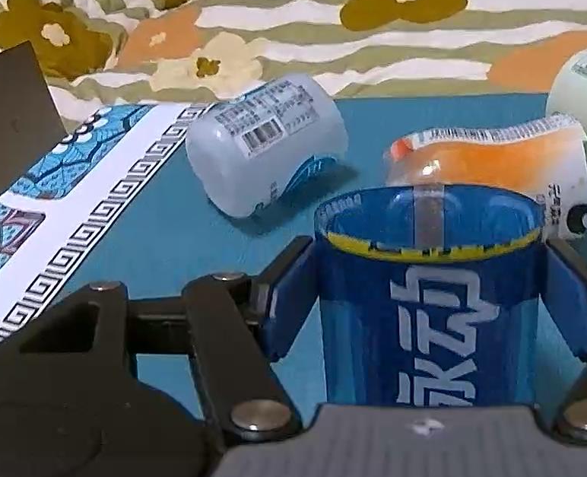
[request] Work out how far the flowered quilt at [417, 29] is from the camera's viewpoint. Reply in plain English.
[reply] The camera sees the flowered quilt at [417, 29] at a depth of 0.968m.
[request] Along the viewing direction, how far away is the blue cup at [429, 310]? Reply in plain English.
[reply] The blue cup at [429, 310] appears at a camera distance of 0.117m.
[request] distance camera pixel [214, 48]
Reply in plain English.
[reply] The distance from the camera to pixel [214, 48] comes out to 1.157m.
